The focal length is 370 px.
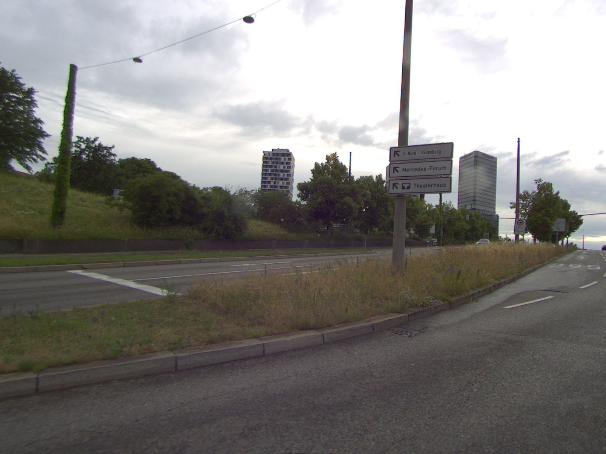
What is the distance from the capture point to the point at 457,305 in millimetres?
8424

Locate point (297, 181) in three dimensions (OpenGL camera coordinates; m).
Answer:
(-0.68, 5.69, -47.83)

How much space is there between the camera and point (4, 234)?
68.0ft

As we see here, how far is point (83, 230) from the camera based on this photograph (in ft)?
79.2

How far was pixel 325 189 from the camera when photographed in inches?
1770

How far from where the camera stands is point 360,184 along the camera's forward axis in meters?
47.8

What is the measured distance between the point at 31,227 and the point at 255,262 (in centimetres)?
1471

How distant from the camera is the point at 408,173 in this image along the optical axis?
39.5 ft

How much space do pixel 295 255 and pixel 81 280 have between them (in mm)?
14054

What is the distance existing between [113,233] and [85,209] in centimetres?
562

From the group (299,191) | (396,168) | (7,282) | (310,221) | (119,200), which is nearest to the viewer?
(7,282)

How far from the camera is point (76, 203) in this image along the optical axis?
1133 inches

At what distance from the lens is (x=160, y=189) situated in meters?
27.5

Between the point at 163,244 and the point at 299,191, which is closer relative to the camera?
the point at 163,244

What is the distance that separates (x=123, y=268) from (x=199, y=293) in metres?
6.89

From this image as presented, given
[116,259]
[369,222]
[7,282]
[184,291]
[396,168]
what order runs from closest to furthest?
[184,291] → [7,282] → [396,168] → [116,259] → [369,222]

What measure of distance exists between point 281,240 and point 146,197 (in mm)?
13982

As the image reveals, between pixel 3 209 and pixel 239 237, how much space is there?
16.5 meters

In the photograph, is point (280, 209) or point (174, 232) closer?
point (174, 232)

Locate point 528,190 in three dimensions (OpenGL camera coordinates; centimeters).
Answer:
(2787, 434, -4629)

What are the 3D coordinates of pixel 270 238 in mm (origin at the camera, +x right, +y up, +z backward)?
(-3226, -1118, -36429)

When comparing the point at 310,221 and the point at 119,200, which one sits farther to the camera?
the point at 310,221

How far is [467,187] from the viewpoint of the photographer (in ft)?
36.9
